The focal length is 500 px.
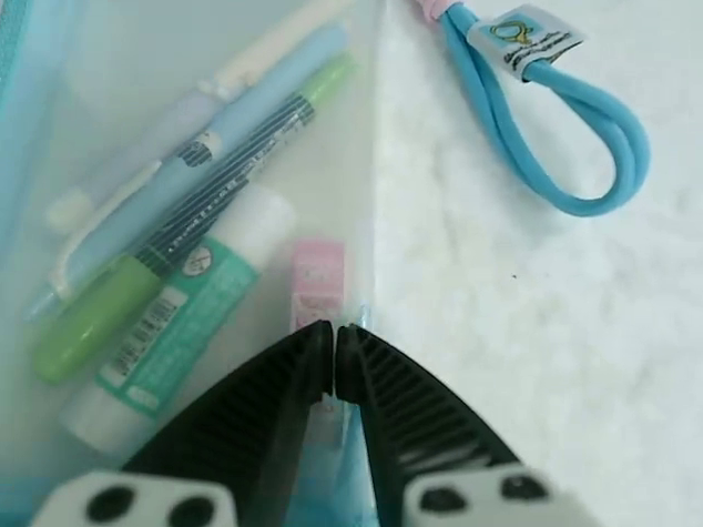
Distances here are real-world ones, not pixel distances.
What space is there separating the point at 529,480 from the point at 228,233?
112 mm

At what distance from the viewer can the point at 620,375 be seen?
0.166 m

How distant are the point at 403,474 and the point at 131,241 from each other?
12.4 cm

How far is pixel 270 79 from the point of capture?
7.33 inches

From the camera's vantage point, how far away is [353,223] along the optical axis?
180mm

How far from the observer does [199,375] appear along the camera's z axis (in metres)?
0.160

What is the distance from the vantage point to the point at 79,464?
0.147 m

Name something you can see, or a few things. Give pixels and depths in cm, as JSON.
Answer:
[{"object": "green marker", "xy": [92, 331], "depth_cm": 15.3}, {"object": "teal glue stick", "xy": [175, 320], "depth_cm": 14.7}, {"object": "pink eraser", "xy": [316, 282], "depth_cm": 16.0}]

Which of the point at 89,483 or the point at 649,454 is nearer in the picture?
the point at 89,483

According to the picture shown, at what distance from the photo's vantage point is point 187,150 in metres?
0.175

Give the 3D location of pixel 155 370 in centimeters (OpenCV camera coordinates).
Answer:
(-5.5, 3.0, 14.3)

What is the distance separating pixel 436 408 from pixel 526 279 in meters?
0.090

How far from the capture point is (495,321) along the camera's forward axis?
16.9 centimetres

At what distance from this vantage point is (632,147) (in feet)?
0.541

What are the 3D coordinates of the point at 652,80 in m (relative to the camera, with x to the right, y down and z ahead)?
(0.123, -0.074, 0.202)

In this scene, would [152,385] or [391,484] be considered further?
[152,385]
